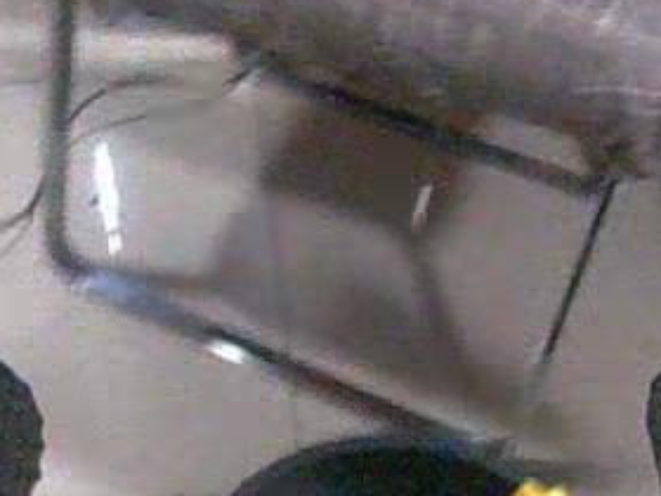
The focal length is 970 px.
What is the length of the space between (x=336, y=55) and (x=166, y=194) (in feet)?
1.43

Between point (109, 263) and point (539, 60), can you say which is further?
point (109, 263)

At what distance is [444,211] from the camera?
966mm

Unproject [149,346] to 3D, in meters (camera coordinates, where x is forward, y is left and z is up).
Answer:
(0.842, 0.161, -0.088)

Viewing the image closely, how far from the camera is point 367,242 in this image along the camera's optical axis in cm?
93.4

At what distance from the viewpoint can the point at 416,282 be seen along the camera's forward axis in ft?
2.99

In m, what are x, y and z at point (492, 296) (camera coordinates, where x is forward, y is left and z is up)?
(0.907, -0.150, -0.047)

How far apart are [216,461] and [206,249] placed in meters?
0.22

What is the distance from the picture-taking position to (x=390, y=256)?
92.6 centimetres

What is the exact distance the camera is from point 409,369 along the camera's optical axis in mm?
852

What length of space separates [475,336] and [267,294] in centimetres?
19.4

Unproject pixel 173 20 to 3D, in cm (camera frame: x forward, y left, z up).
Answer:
(58.9, 9.6, 13.7)

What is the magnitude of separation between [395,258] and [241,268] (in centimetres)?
14.7

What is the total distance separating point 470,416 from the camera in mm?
826

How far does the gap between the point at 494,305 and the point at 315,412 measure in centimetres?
20.4

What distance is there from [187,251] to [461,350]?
273mm

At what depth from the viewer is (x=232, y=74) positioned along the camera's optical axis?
3.487ft

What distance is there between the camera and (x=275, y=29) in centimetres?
55.7

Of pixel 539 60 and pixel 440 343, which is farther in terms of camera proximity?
pixel 440 343

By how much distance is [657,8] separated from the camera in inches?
20.53
